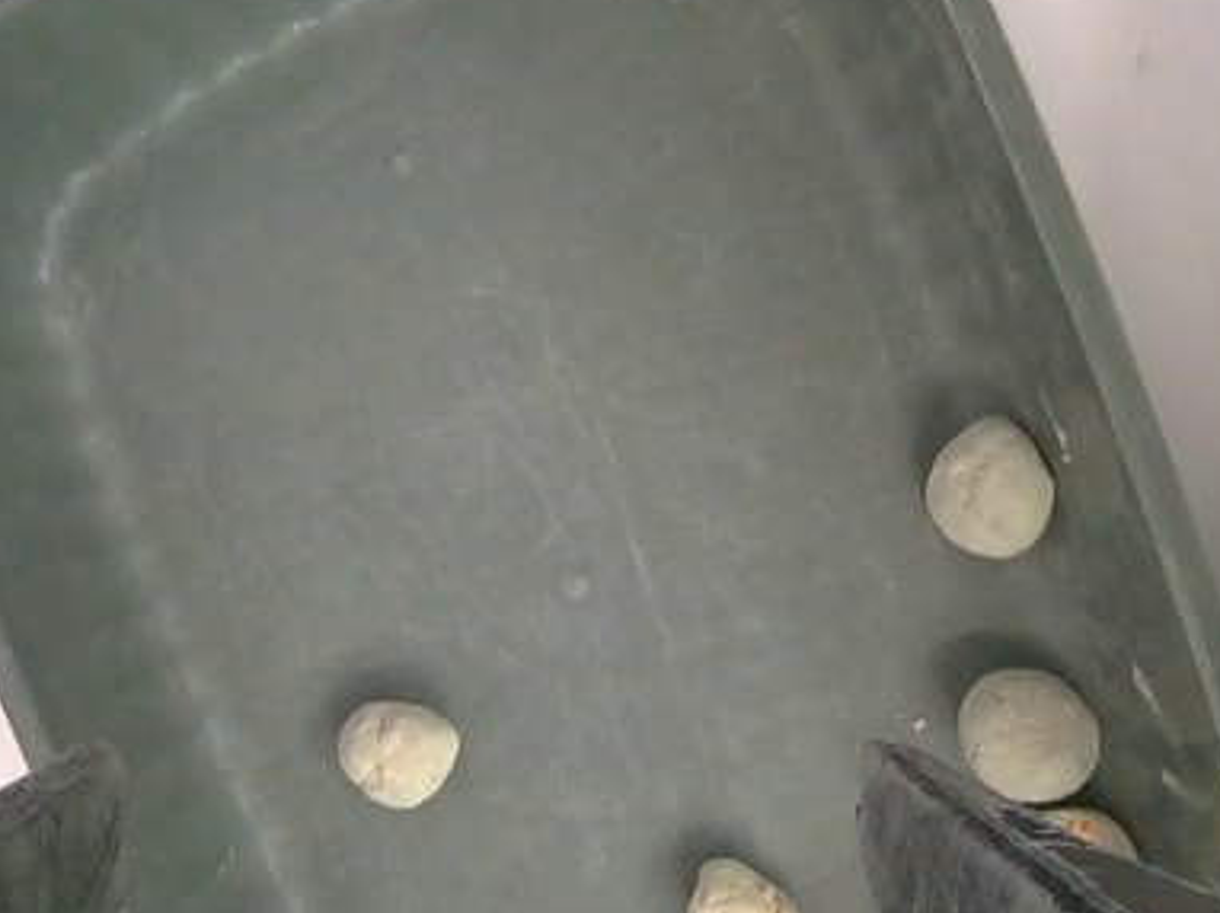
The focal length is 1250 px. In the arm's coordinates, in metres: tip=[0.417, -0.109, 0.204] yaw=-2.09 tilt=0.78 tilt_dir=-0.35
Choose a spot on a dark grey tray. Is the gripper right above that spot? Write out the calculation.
Dark grey tray: pixel (445, 279)
Spot straight below the gripper: (610, 613)
Error right in the picture ≈ -0.043 m
Error up in the picture ≈ 0.088 m
Picture right, in the arm's axes = (cos(yaw), sin(yaw)) = (cos(-2.09), sin(-2.09)) = (-0.496, -0.868)
Picture up, in the arm's axes = (-sin(yaw), cos(yaw)) = (0.868, -0.496)
Move = error right · picture right + error up · picture up = -0.043 · (-0.496, -0.868) + 0.088 · (0.868, -0.496) = (0.098, -0.006) m
New position = tip + move = (0.417, -0.109) + (0.098, -0.006) = (0.515, -0.115) m
Distance to move = √(0.098² + (-0.006)²) = 0.098 m
Lined up (within 0.02 m)? 0.098 ≥ 0.02, so no
